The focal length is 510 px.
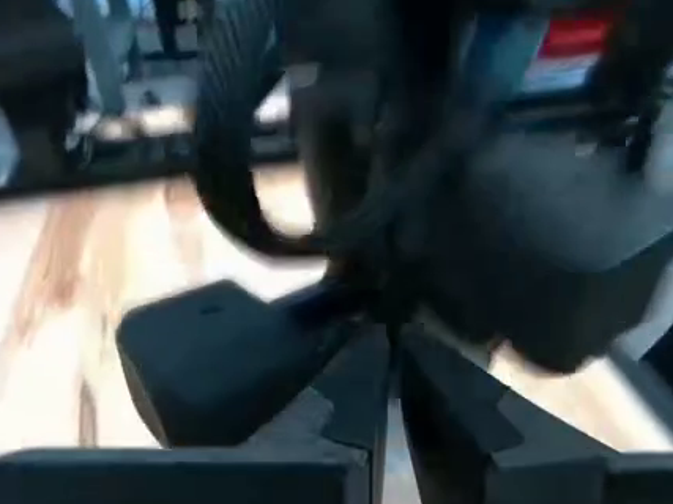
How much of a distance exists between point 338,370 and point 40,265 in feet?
1.234

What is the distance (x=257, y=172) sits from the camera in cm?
48.7

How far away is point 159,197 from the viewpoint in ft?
1.503

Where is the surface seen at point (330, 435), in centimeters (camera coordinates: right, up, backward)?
(-0.1, -2.2, -6.1)

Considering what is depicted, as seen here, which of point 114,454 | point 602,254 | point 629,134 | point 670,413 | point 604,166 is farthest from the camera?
point 629,134

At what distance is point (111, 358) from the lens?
310 millimetres

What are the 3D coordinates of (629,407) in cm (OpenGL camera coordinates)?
(16.0, -8.4, -26.9)

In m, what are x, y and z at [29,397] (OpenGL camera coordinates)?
(-0.172, -0.082, -0.289)

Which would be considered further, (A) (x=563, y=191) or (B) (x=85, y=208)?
(B) (x=85, y=208)

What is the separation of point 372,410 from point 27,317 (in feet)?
1.128

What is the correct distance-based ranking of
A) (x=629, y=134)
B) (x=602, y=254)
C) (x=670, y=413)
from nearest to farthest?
(x=602, y=254) < (x=670, y=413) < (x=629, y=134)

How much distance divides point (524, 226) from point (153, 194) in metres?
0.404

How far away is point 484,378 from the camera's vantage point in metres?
0.078

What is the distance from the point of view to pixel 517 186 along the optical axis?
12.3 cm

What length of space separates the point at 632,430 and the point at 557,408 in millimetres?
38

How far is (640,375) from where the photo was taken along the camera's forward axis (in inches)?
11.21

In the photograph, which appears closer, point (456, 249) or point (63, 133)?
point (456, 249)

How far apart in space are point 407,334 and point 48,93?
426mm

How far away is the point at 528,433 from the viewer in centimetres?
6.0

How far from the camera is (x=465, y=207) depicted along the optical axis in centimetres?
12.8

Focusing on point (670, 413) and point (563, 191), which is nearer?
point (563, 191)

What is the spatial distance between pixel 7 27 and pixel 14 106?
0.208ft

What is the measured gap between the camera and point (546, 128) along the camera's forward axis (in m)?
0.529
